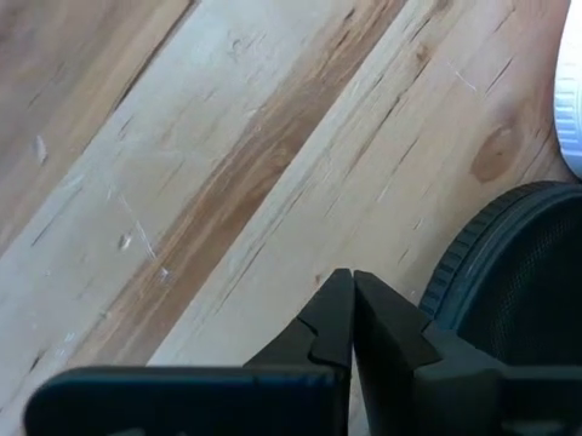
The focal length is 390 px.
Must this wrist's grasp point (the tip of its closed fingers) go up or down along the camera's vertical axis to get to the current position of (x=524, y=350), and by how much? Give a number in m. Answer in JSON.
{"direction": "down", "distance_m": 0.026}

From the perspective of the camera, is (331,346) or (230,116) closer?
(331,346)

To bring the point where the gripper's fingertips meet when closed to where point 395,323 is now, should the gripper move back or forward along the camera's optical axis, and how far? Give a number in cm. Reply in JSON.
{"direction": "back", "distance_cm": 3.7}

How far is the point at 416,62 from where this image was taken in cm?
12.2

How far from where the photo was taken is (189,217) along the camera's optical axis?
4.20 inches

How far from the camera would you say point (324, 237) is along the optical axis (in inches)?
4.80

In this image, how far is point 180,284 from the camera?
0.358ft

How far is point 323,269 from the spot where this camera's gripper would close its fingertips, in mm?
19

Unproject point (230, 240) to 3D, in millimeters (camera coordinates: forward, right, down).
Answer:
(112, -17, 6)

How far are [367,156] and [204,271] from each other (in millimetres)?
60

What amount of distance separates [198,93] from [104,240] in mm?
43

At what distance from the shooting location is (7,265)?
0.094m

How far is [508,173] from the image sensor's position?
0.146 m

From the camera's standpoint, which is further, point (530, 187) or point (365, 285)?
point (530, 187)

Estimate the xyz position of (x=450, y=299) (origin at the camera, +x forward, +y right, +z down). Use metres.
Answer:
(0.119, 0.050, 0.026)

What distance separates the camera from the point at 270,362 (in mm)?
58

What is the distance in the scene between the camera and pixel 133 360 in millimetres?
109

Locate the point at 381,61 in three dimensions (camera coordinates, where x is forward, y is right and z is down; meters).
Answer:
(0.118, 0.028, -0.048)

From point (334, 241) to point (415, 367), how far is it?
0.223ft

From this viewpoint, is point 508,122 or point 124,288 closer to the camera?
point 124,288

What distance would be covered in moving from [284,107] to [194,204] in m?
0.036

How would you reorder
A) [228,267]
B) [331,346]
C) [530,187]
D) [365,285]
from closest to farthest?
[331,346] → [365,285] → [228,267] → [530,187]

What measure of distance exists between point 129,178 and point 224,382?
0.077 metres

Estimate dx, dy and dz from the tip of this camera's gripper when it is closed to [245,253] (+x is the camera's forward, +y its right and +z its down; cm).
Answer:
(0.6, -3.2, -1.0)

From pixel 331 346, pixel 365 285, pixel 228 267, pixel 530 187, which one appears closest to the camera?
pixel 331 346

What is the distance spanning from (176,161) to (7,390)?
6.8 centimetres

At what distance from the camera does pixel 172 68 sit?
9.9cm
